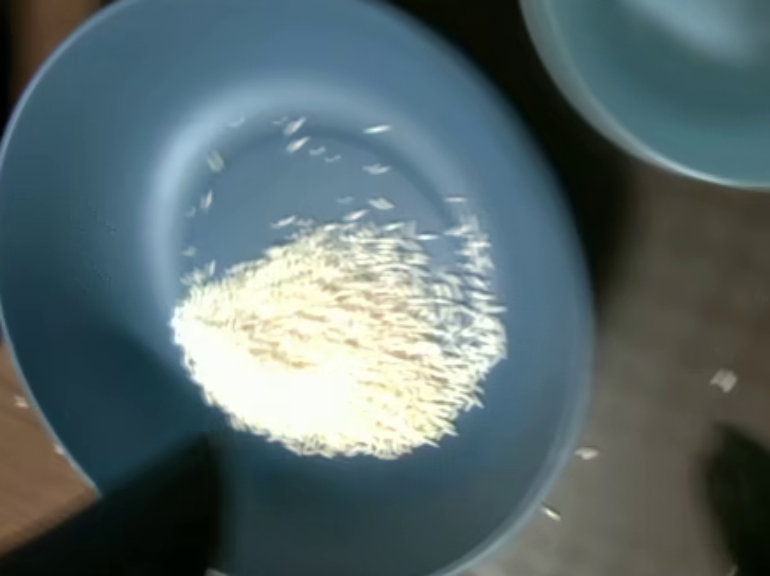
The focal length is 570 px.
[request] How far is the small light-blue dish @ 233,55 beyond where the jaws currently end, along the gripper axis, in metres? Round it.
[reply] 0.12 metres
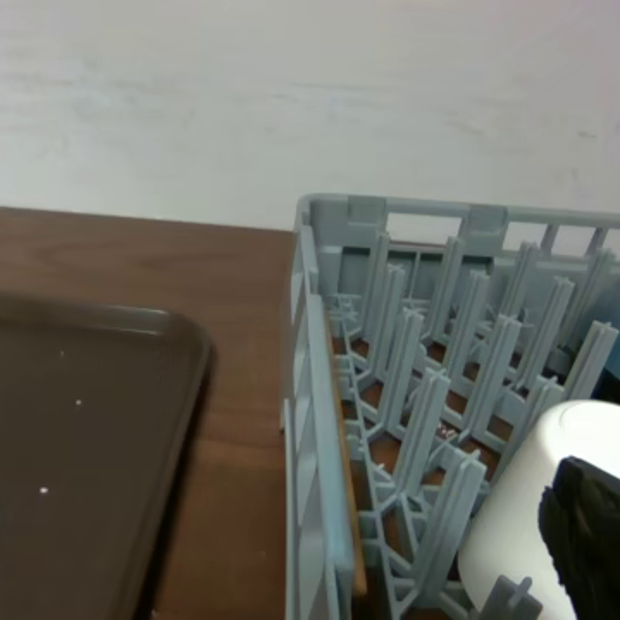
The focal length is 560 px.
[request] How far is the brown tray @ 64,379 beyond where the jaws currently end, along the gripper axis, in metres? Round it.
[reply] 0.25 metres
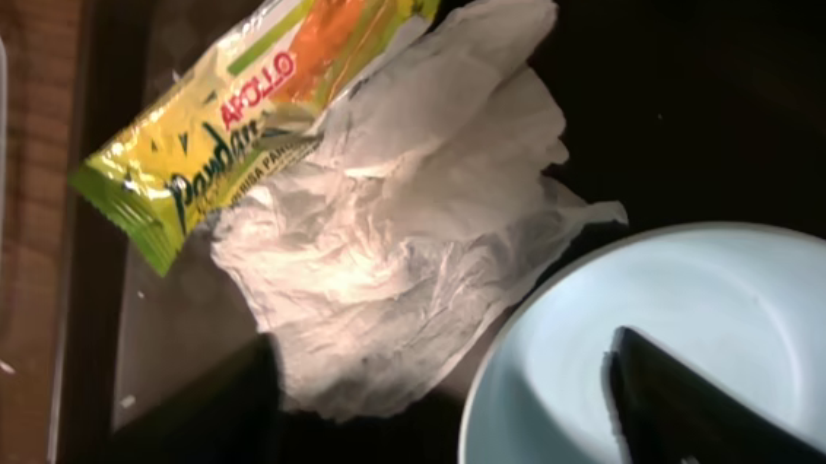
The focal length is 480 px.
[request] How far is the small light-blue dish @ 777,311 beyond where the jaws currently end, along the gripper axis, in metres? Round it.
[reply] 0.05 metres
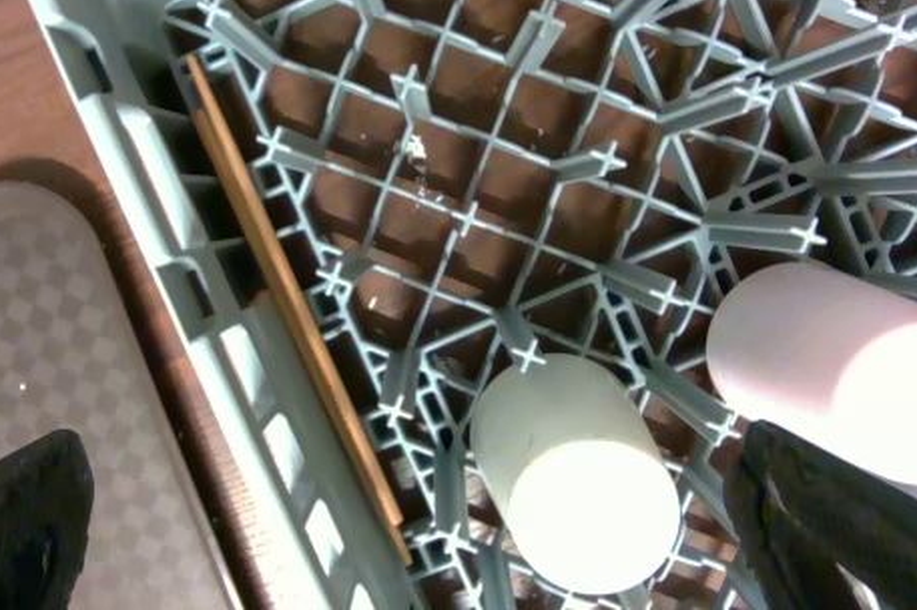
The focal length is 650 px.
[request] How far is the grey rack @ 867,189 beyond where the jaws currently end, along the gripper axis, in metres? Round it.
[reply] 0.19 metres
